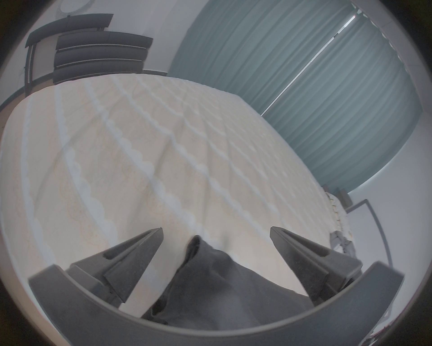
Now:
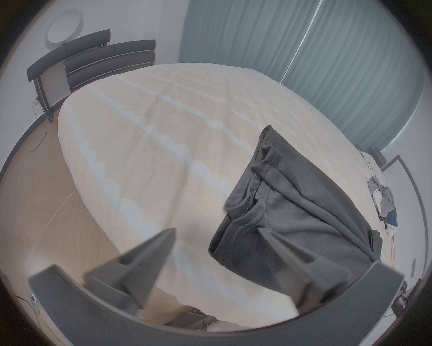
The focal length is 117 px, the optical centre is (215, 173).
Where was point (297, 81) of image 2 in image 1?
[281, 115]
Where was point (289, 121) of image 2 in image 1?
[250, 189]
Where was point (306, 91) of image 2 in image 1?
[285, 128]
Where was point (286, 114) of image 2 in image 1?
[250, 175]
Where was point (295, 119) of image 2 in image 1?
[262, 179]
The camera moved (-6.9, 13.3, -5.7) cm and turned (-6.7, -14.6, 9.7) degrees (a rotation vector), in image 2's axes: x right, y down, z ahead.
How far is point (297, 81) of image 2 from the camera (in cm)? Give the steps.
Same point in image 1: (281, 115)
Lens distortion: too large to triangulate
Depth ≈ 96.2 cm
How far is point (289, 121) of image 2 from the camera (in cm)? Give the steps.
Same point in image 1: (250, 189)
Lens distortion: too large to triangulate
Depth ≈ 27.4 cm
